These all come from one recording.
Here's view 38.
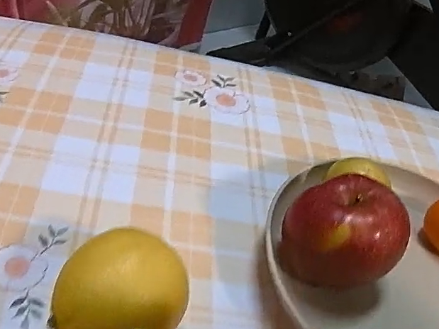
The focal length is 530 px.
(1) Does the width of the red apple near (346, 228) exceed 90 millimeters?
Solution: nope
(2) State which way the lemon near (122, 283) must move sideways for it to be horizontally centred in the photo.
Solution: right
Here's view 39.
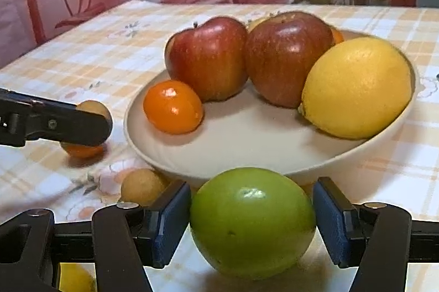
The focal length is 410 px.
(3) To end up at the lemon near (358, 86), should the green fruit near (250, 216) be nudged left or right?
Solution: right
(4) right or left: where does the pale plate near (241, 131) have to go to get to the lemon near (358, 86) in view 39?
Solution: right
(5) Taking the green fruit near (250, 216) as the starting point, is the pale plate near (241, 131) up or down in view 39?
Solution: up
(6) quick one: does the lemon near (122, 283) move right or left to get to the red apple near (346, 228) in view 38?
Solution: right
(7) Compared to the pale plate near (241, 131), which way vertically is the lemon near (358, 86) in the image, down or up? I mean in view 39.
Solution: up
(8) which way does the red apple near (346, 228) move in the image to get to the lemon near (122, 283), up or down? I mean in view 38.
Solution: down
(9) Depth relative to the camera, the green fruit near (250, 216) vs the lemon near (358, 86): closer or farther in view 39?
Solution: closer
